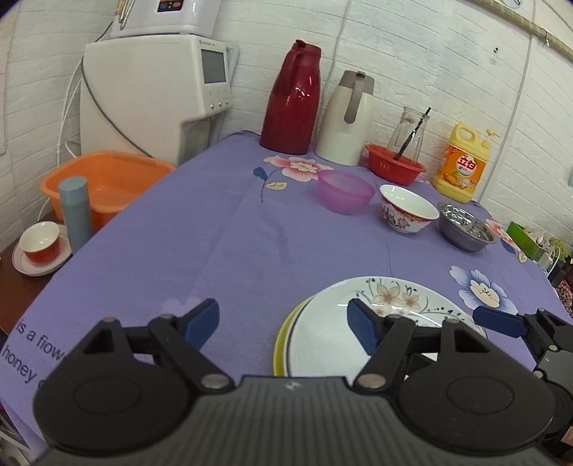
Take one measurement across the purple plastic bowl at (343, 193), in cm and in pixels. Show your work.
True size: about 8.6 cm
Edges: (317, 184), (369, 202)
Apparent size = sqrt((369 - 317)^2 + (202 - 184)^2) = 55 px
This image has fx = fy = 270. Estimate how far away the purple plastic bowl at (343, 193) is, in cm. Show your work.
Depth = focal length * true size / apparent size = 270 * 8.6 / 55 = 42.2 cm
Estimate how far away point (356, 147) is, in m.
0.66
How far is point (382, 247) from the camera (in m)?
0.37
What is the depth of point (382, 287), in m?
0.24
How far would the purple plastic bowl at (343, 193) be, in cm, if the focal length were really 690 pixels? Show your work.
Depth = focal length * true size / apparent size = 690 * 8.6 / 55 = 107.9 cm
